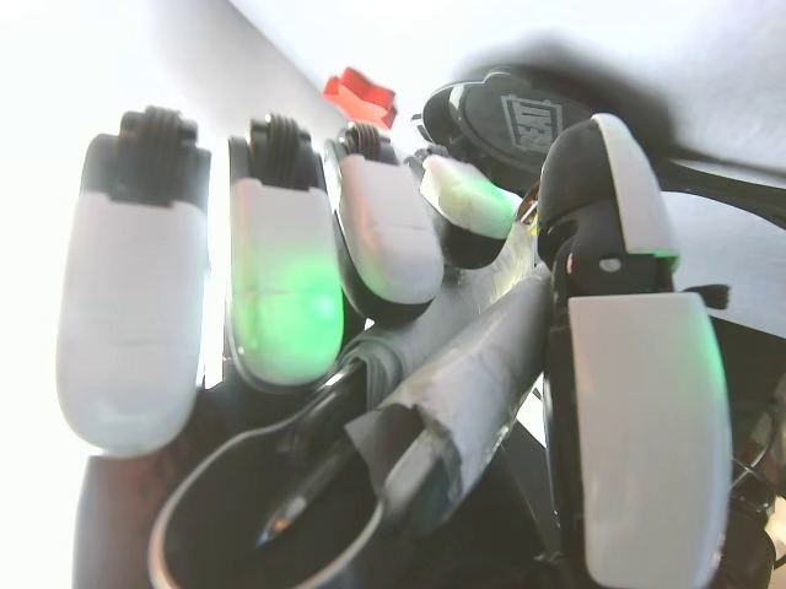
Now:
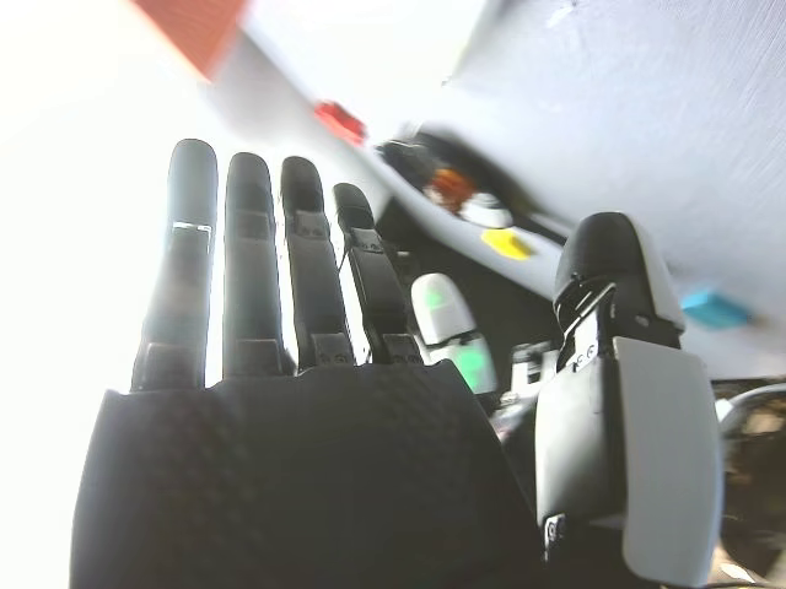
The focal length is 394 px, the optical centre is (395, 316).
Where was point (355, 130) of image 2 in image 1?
[382, 103]
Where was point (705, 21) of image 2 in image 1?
out of view
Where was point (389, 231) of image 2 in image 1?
hidden
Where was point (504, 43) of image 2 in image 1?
out of view
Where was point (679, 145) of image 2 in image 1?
out of view
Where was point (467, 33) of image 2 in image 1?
out of view
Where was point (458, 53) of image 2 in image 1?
out of view
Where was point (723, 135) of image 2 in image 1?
out of view
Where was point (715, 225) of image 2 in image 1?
out of view
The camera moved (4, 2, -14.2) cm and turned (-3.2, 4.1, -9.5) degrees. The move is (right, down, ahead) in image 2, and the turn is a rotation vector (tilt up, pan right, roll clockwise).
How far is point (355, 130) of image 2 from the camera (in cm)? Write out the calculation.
Match in image 1: (382, 103)
Lens distortion: small
Corrected for the turn = (382, 103) rotated by (3.2, -4.1, 9.5) degrees = (391, 72)
Parallax in y = 72 − 130 = -58 px
Pixels from centre = 72 − 316 = -244 px
Depth = (focal length × move down − pixels from centre × move ahead) ÷ parallax = (394 × 2 − (-244) × (-14.2)) ÷ (-58) = (788 − 3464.8) ÷ (-58) = -2676.8 ÷ (-58) = 46.2 cm
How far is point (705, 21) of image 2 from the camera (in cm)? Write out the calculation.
Match in image 1: out of view, so can't triangulate
Depth ≈ 12.6 cm
